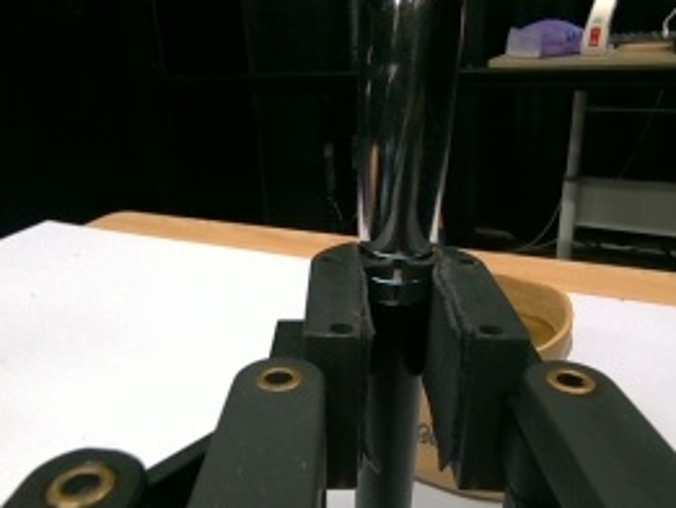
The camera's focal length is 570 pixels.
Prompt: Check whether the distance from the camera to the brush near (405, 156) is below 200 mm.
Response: Yes

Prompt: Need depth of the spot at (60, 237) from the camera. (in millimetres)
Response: 594 mm from the camera.

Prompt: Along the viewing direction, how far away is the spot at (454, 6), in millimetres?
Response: Estimated at 76 mm.

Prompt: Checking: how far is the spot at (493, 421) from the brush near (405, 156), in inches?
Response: approx 1.5 in

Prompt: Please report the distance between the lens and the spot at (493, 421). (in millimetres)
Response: 72 mm.

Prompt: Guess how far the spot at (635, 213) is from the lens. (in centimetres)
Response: I'd estimate 155.7 cm.

